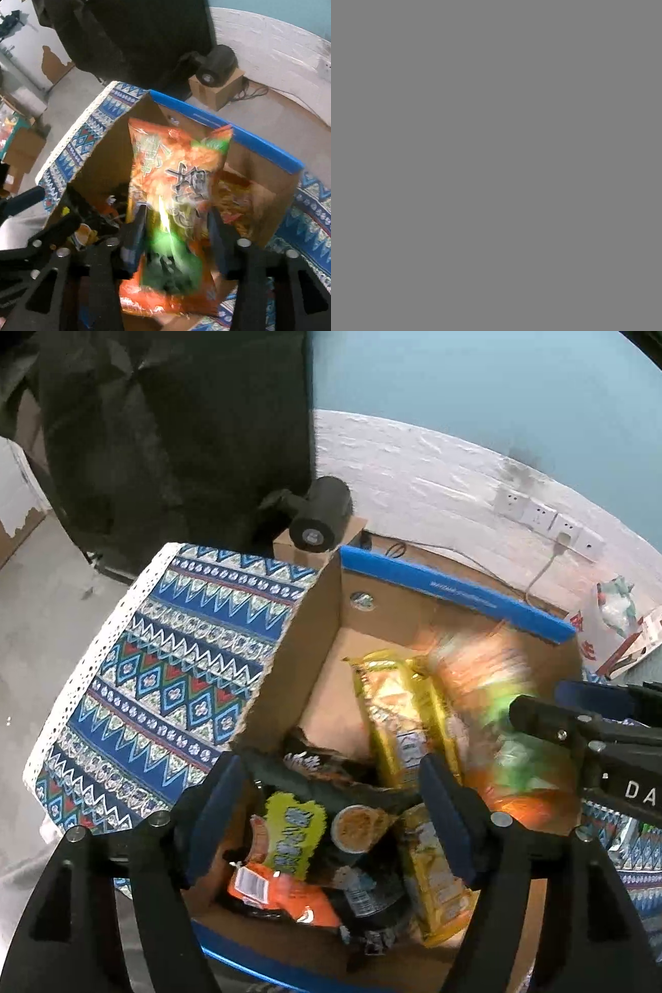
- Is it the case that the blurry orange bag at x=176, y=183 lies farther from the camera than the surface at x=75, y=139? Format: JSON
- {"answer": false}
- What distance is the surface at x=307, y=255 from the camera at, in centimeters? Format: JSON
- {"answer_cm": 15.5}
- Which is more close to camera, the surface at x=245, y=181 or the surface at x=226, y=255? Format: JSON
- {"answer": "surface at x=226, y=255"}
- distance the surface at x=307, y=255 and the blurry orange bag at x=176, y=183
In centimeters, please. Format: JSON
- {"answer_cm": 23.6}
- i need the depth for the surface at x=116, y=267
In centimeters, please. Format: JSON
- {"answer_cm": 6.9}
